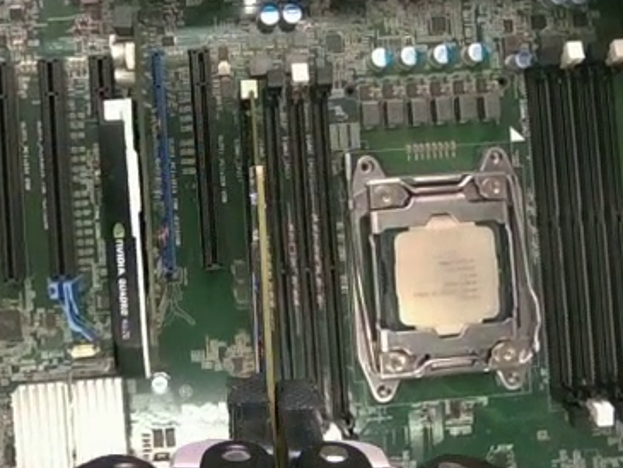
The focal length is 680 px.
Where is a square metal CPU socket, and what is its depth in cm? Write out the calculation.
Location: (446, 303)
Opposite edges: (434, 174), (452, 373)
Size in the image = √((452 − 434)² + (373 − 174)²) = 200 px
Actual size ≈ 8.3 cm
Distance from the camera = focal length × actual size ÷ size in the image = 680 × 8.3 ÷ 200 = 28.2 cm
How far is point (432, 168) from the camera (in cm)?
28.7
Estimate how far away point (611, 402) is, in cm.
27.6
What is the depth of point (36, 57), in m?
0.282
